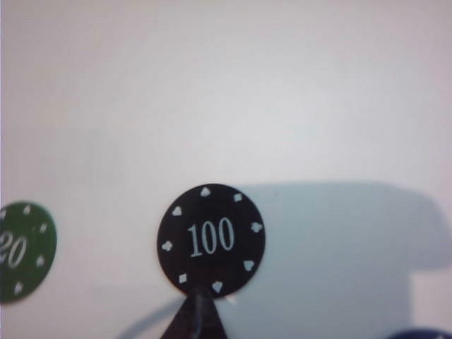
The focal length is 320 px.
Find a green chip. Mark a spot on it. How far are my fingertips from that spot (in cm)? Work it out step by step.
Where the fingertips would meet: at (200, 293), depth ~ 9.6 cm
Green chip: at (22, 251), depth ~ 12.6 cm
Forward = object depth - fingertip depth = 12.6 - 9.6 = 3.0 cm
Right of the fingertips ~ -7.2 cm
Down from the fingertips ~ -0.5 cm
Distance = sqrt(forward**2 + right**2 + down**2) = sqrt(3.0**2 + (-7.2)**2 + (-0.5)**2) = 7.8 cm
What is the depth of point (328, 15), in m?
0.13
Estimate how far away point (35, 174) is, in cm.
13.8
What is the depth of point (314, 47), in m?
0.12
